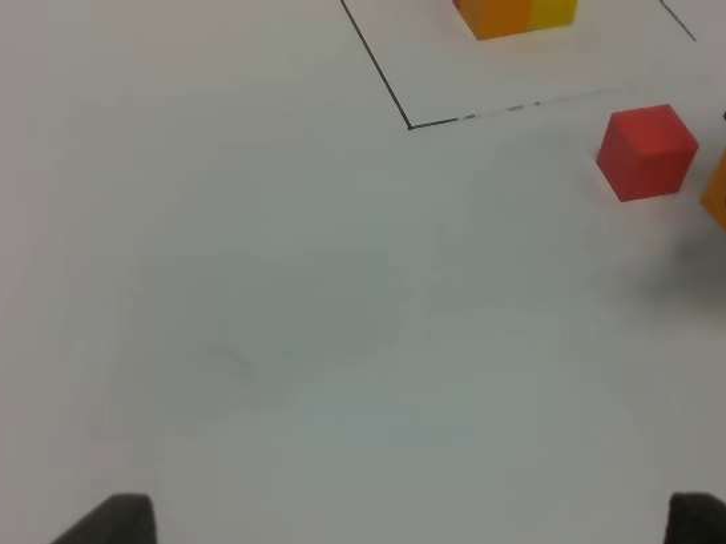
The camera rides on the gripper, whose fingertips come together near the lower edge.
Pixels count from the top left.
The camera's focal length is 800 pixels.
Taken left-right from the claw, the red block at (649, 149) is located 14.6 centimetres to the right.
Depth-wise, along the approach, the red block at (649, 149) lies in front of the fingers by 37.1 centimetres.
